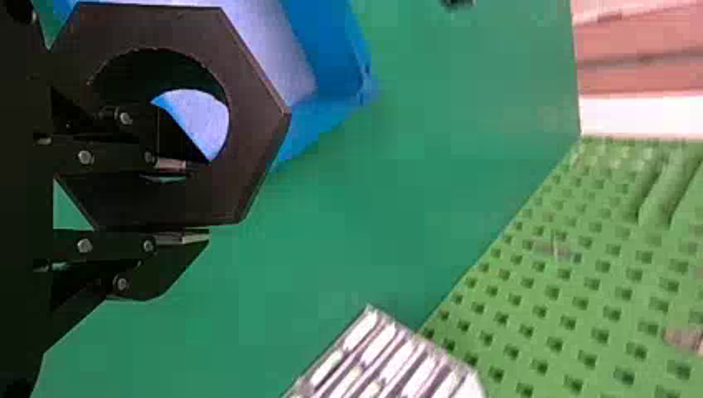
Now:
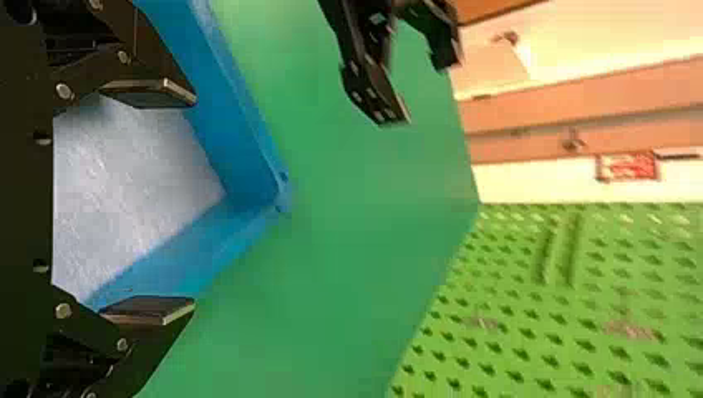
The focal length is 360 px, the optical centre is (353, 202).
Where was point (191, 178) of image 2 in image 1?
[287, 68]
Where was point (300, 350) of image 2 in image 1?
[372, 241]
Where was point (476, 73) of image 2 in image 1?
out of view
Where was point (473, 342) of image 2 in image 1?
[542, 267]
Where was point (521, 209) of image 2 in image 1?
[628, 144]
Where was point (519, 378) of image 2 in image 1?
[585, 305]
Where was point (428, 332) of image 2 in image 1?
[496, 254]
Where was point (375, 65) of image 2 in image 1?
out of view
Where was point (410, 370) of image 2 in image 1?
[472, 284]
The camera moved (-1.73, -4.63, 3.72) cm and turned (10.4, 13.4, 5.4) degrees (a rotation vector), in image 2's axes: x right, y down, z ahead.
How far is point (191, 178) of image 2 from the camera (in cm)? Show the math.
Same point in image 1: (287, 68)
Lens distortion: small
Without the rotation = (287, 68) rotated by (-10.4, -13.4, -5.4) degrees = (190, 142)
Disparity in y = 142 - 178 = -36 px
Pixels from centre = 142 - 202 = -60 px
Depth = (focal length * move down - pixels from centre * move ahead) / disparity = (360 * (-4.63) - (-60) * 3.72) / (-36) = (-1666.8 - (-223.2)) / (-36) = -1443.6 / (-36) = 40.1 cm
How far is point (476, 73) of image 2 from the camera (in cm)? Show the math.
Same point in image 1: out of view, so can't triangulate
Estimated depth ~ 228.3 cm
